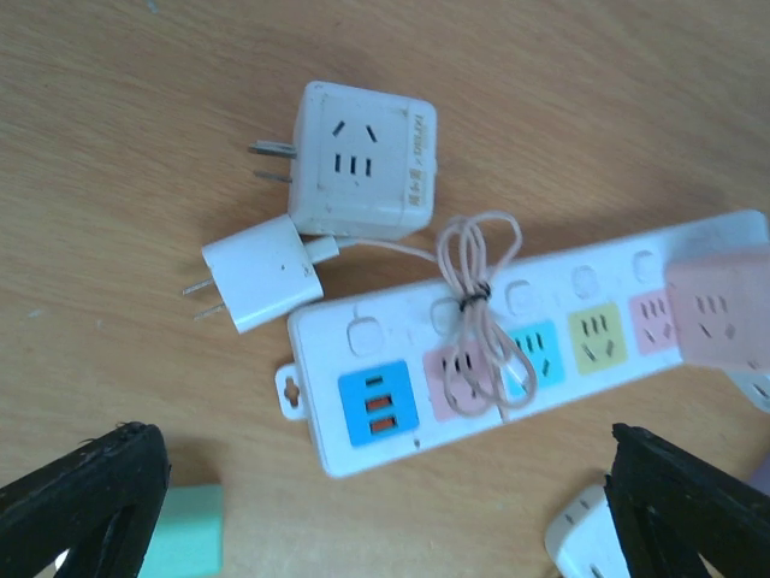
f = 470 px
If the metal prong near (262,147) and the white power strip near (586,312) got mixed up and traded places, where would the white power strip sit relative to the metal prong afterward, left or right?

left

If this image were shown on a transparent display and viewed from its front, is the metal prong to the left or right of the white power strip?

left

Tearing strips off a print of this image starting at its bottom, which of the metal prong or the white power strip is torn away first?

the white power strip

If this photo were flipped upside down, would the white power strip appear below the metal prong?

no

